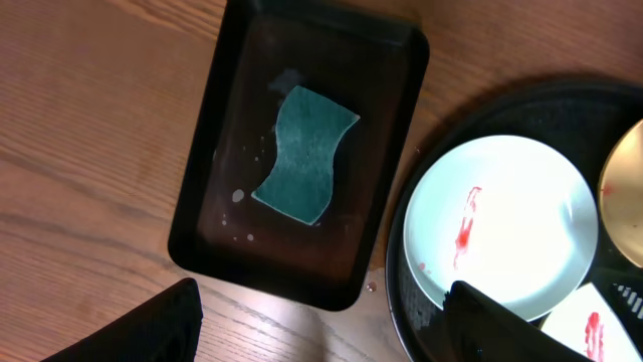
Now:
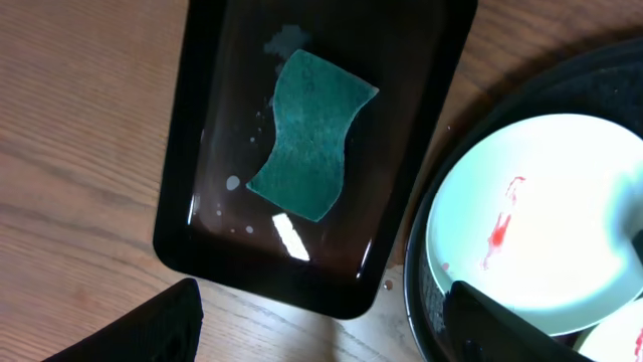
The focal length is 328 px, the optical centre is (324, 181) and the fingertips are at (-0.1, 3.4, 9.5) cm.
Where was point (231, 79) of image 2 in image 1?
[241, 111]
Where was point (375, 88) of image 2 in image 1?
[357, 116]
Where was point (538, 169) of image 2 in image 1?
[492, 180]
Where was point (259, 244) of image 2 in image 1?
[258, 250]
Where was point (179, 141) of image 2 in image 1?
[197, 159]
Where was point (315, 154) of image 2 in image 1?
[310, 167]
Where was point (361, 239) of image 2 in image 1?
[347, 243]
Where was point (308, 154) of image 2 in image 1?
[305, 167]
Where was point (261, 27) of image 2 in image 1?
[266, 71]
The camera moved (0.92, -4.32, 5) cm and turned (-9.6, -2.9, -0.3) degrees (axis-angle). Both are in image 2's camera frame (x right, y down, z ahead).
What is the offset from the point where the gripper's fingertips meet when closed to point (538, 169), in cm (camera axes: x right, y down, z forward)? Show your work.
Same point in image 1: (492, 180)
Lens distortion: small
Without the rotation = (492, 180) rotated by (9.6, 2.9, 0.3) degrees = (516, 125)
Parallax in y = 125 - 169 = -44 px
Pixels from centre = 125 - 181 = -56 px
Depth = (focal length · move down - pixels from centre · move ahead) / parallax = (328 · (-4.32) - (-56) · 5) / (-44) = (-1416.96 - (-280)) / (-44) = -1136.96 / (-44) = 25.8 cm
Right of the camera ≈ 17.0 cm
Down from the camera ≈ -1.0 cm
Offset = (right, down, depth) - fingertips = (17.0, -1.0, 25.8) - (-0.1, 3.4, 9.5) = (17.1, -4.4, 16.3) cm
Between the fingers? no
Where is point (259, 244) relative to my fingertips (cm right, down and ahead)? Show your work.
Same point in image 1: (258, 250)
Lens distortion: small
Without the rotation = (258, 250) rotated by (9.6, 2.9, 0.3) degrees = (276, 193)
Parallax in y = 193 - 244 = -51 px
Pixels from centre = 193 - 181 = 12 px
Depth = (focal length · move down - pixels from centre · move ahead) / parallax = (328 · (-4.32) - 12 · 5) / (-51) = (-1416.96 - 60) / (-51) = -1476.96 / (-51) = 29.0 cm
Right of the camera = (x - centre x) · depth / focal length = (259 - 324) · 29.0 / 328 = -5.7 cm
Down from the camera = (y - centre y) · depth / focal length = (244 - 181) · 29.0 / 328 = 5.6 cm
Offset = (right, down, depth) - fingertips = (-5.7, 5.6, 29.0) - (-0.1, 3.4, 9.5) = (-5.6, 2.2, 19.5) cm
Between the fingers? no
